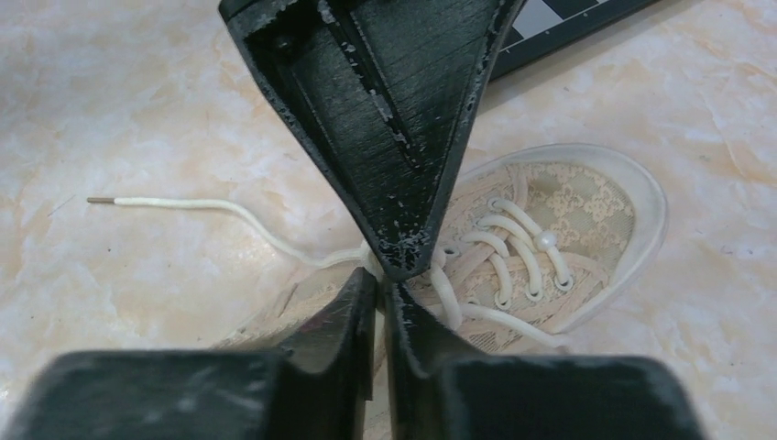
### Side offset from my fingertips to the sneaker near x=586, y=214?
10.3 centimeters to the right

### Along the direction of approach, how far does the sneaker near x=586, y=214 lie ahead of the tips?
approximately 4.9 centimeters

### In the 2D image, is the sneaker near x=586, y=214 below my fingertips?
no

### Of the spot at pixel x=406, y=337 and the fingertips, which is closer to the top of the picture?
the fingertips

